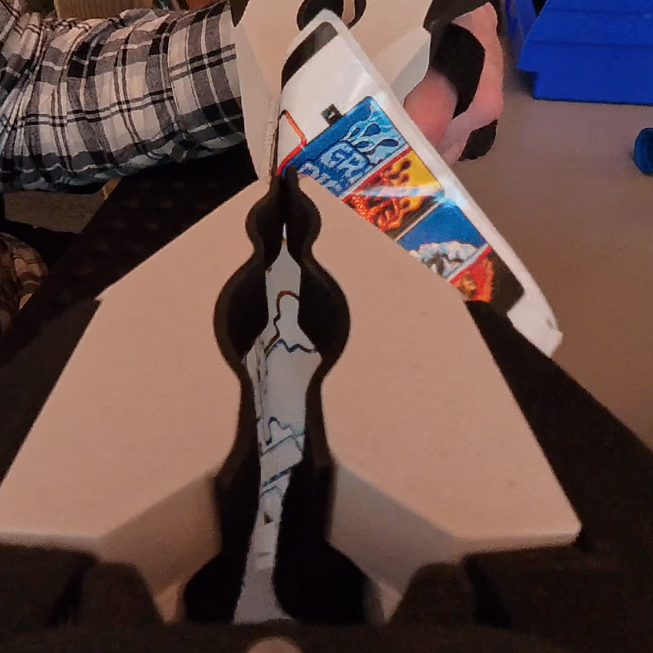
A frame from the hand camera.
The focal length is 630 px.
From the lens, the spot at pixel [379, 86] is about 136 mm away.
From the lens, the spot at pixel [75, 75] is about 378 mm away.
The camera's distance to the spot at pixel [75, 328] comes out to 87 mm.
